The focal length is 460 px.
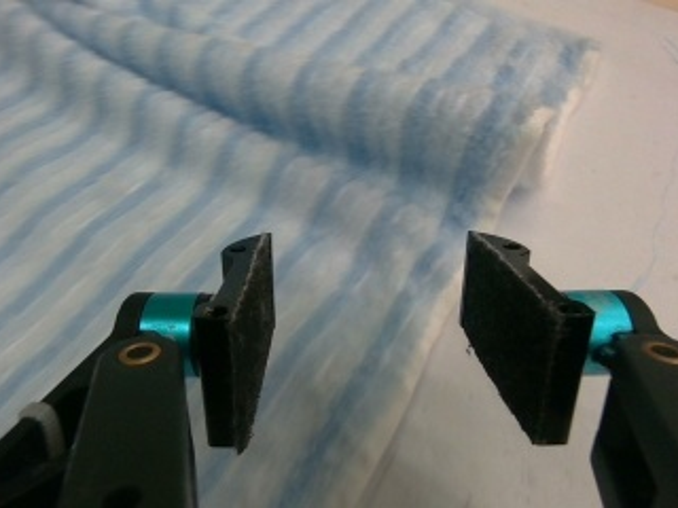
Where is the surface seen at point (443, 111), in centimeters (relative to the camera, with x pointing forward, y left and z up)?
(15.1, -3.4, 4.7)

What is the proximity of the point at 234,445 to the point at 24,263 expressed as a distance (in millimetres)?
102

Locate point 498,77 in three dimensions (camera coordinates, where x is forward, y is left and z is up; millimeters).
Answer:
(196, -67, 75)

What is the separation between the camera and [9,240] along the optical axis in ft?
0.45

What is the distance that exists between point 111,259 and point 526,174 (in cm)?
14.4

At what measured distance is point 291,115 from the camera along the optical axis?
16.5 cm

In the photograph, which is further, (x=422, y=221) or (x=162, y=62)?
(x=162, y=62)

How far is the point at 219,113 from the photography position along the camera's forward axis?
0.17 meters

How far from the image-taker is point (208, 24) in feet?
0.67

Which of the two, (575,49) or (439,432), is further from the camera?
(575,49)

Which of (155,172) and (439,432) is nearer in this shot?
(439,432)

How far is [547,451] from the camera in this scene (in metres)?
0.12

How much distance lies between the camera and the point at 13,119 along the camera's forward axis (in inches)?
6.58

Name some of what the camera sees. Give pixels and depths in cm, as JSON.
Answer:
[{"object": "folded roll", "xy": [465, 117], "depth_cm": 15.0}]

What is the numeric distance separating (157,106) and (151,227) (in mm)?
59

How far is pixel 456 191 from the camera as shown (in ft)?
0.51

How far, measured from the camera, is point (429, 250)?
0.15 m

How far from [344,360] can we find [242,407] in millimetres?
53
